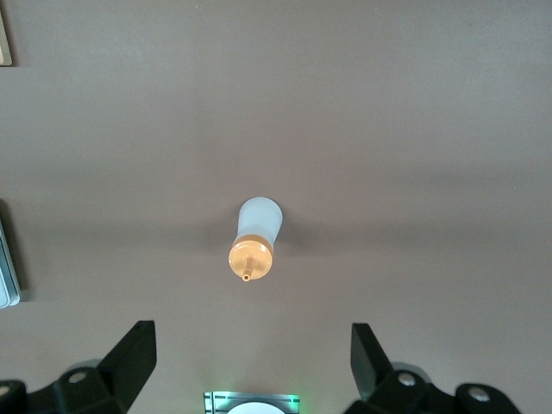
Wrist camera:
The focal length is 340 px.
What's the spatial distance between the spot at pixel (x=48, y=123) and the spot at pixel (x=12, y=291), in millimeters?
309 mm
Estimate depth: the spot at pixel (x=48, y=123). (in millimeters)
517 mm
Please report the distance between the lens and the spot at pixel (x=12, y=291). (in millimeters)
587 mm
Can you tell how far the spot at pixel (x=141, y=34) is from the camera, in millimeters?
473 mm
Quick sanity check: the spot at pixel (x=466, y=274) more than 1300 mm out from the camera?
nope
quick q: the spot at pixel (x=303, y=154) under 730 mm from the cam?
yep
